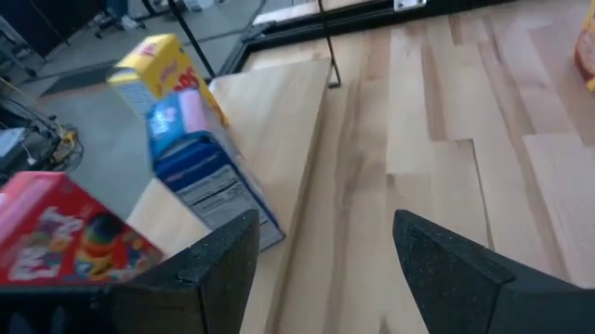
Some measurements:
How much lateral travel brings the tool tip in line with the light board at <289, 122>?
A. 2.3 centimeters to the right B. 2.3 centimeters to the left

B

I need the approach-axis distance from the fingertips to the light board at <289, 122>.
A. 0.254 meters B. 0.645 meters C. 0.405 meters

A

